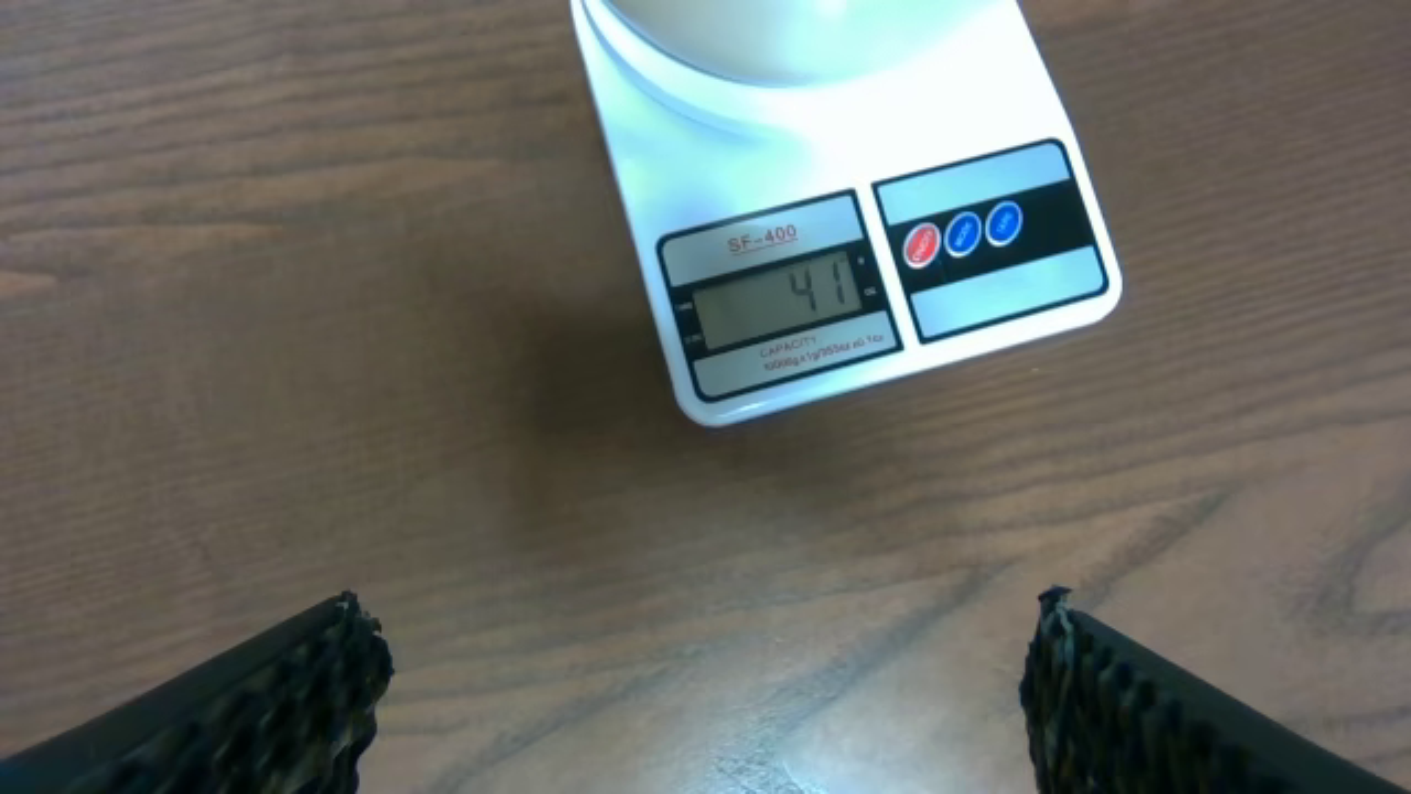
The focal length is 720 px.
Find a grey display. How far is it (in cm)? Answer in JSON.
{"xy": [781, 298], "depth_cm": 22.7}
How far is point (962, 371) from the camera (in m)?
0.240
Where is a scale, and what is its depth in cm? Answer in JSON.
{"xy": [869, 230], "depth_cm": 23.0}
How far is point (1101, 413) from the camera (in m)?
0.237
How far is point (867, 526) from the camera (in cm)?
22.8
